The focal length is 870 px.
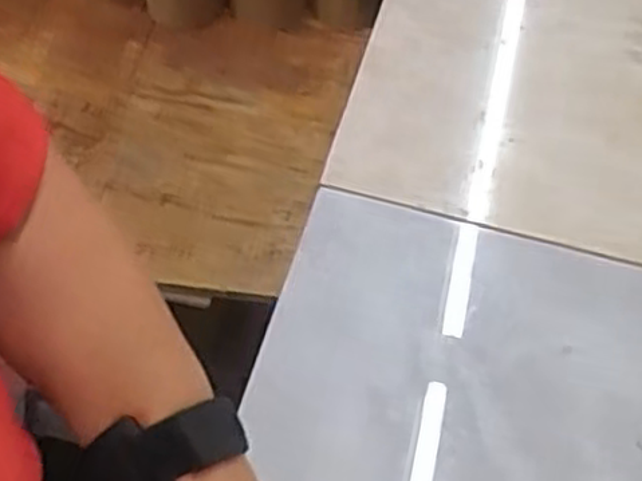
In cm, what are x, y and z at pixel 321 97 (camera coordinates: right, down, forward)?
(0.0, -14.3, 85.5)

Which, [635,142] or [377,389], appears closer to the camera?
[377,389]

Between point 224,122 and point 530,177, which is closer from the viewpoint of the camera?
point 530,177

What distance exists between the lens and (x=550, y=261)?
457mm

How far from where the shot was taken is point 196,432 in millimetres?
316

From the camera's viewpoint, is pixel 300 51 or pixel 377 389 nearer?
pixel 377 389

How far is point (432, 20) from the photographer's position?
55.6 centimetres

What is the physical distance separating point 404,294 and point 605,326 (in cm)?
9.9

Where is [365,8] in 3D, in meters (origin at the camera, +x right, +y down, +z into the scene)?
(0.046, -0.239, 0.879)

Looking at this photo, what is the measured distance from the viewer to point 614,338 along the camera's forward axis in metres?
0.43

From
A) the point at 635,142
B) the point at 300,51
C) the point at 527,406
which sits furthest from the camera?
the point at 300,51

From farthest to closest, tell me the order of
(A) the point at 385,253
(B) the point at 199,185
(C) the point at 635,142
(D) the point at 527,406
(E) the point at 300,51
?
(E) the point at 300,51
(B) the point at 199,185
(C) the point at 635,142
(A) the point at 385,253
(D) the point at 527,406

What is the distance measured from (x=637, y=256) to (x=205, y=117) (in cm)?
49.8

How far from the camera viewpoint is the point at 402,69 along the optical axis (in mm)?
530

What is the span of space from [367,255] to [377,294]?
2.3cm

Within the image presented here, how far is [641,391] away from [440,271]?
0.11m

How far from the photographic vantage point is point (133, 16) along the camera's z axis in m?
0.92

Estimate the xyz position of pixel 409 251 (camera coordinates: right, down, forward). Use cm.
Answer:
(4.6, 0.5, 45.8)

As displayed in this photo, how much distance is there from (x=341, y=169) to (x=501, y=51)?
14.5 centimetres

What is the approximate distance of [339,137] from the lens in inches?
19.31

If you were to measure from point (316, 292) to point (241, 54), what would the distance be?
0.51 m

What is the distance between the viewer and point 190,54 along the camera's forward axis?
902 mm

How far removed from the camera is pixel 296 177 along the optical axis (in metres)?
0.81
